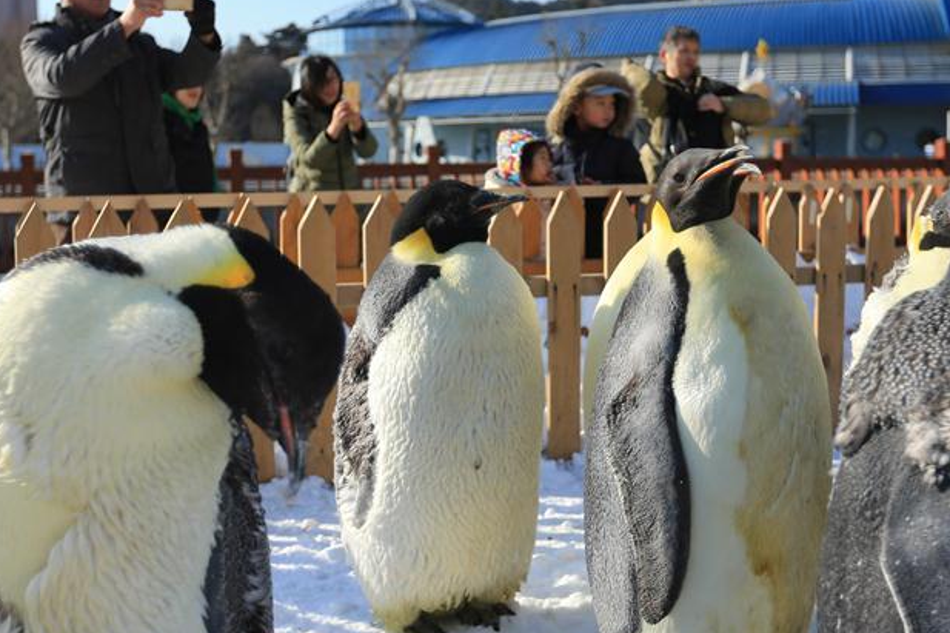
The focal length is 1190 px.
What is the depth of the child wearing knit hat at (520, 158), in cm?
540.2
